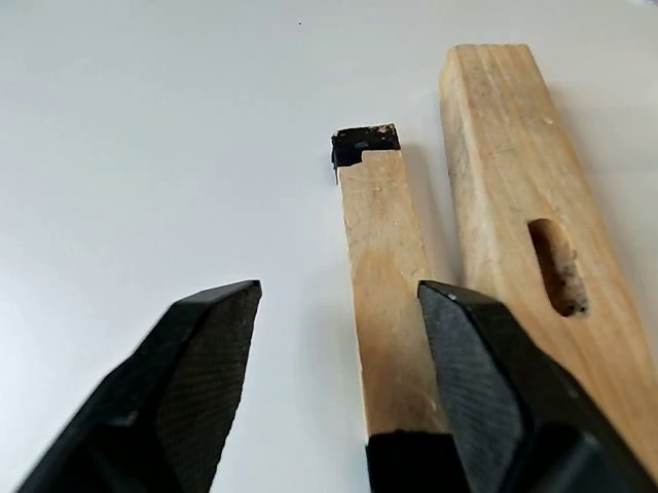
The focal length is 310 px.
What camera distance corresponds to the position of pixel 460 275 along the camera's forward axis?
0.408ft

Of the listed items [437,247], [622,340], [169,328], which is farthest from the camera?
[437,247]

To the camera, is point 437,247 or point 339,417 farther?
point 437,247

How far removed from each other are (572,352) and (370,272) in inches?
2.46

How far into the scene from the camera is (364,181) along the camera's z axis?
0.125m

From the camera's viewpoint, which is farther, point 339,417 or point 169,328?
point 339,417

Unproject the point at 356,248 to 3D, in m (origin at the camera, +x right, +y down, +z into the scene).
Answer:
(0.007, -0.008, 0.113)

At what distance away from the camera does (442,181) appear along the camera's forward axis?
0.465 ft

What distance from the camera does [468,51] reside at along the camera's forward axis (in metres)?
0.144

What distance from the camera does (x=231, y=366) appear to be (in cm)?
7.9

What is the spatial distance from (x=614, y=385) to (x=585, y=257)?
0.039 metres

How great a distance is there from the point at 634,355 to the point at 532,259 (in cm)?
3.8

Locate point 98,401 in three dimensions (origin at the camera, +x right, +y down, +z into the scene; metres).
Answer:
(-0.042, 0.023, 0.055)

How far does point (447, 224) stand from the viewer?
0.436 ft

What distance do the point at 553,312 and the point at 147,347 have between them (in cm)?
10.7

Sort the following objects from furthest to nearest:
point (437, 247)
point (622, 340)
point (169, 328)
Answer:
point (437, 247)
point (622, 340)
point (169, 328)

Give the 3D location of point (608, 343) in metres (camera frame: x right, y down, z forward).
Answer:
(0.078, 0.021, 0.089)

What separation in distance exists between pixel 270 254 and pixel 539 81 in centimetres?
13.7

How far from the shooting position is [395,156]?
0.431ft

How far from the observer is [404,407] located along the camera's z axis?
0.090 metres

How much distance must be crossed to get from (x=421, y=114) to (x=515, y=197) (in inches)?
3.03

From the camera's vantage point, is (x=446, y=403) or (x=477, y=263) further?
(x=477, y=263)

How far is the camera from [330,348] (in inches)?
4.39
